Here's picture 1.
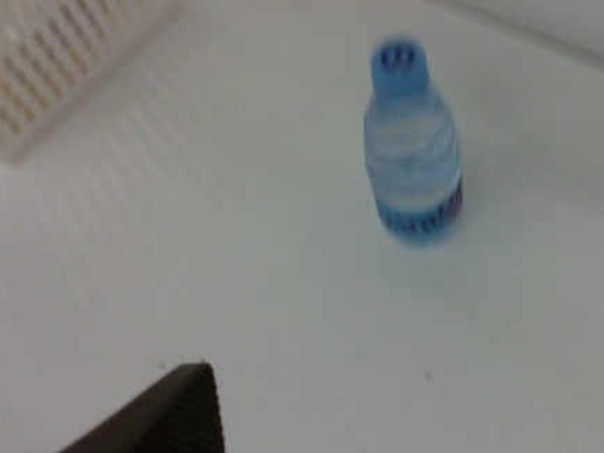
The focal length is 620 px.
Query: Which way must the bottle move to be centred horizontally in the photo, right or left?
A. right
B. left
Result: B.
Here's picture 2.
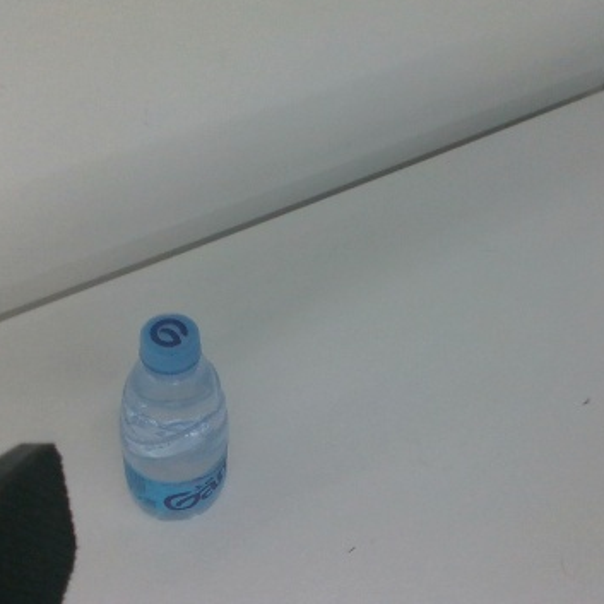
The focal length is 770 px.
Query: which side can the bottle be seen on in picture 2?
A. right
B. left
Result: B.
